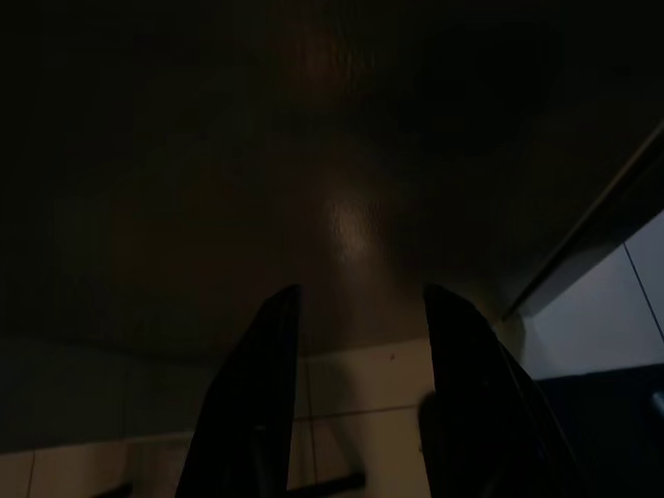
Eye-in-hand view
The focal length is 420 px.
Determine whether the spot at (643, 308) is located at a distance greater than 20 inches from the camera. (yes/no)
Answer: yes
